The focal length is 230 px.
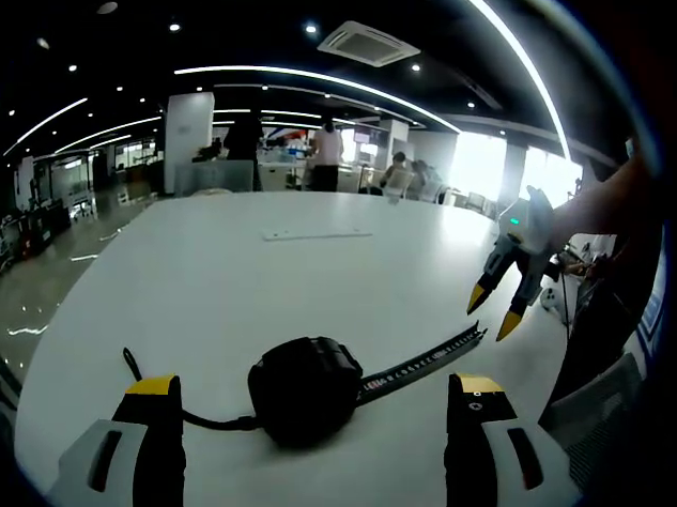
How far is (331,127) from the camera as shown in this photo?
107.00 inches

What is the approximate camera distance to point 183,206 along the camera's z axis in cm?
70.1

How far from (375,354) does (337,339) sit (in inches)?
1.98

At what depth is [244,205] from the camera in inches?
29.77

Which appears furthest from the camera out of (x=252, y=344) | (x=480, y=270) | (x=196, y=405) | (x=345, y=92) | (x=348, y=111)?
(x=348, y=111)

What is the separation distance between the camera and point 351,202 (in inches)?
39.53

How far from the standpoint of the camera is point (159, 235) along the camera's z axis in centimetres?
45.3

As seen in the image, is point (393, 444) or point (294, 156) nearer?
point (393, 444)

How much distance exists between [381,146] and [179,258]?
3.906m

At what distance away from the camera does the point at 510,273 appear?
1.819ft

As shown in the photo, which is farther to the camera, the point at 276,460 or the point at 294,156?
the point at 294,156

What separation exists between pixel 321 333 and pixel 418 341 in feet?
0.426

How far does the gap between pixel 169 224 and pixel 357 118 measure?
662.4 centimetres

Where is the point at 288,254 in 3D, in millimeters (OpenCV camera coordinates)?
(-102, 1, 452)

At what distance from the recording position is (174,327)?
22.0cm

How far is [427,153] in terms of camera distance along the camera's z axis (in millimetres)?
5666

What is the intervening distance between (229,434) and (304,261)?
333 millimetres

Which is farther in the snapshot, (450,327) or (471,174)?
(471,174)

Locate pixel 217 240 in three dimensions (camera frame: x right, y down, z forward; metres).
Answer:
(-0.277, -0.034, 0.469)

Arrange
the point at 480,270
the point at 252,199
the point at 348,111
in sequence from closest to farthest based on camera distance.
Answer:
the point at 480,270 → the point at 252,199 → the point at 348,111

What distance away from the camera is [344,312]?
0.309 m

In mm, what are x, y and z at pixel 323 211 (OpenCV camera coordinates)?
(-53, -150, 795)
